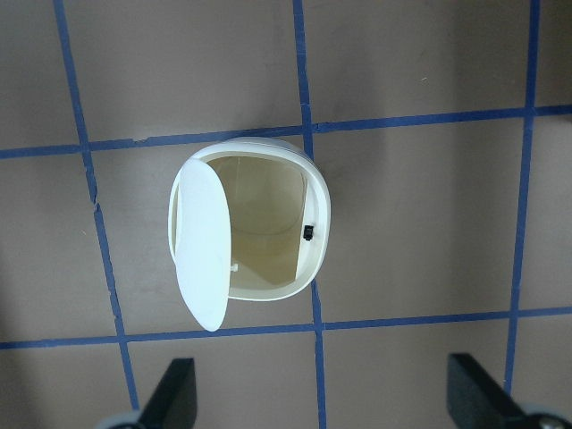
camera range to the point at (296, 385): 53.6 cm
lens-to-small black catch at pixel (307, 234) distance: 33.5 cm
depth reading for the point at (315, 349): 52.1 cm
the point at (393, 225) observed depth: 47.7 cm
more distant of the point at (352, 74) / the point at (202, 332): the point at (202, 332)
depth at the point at (36, 212): 47.3 cm
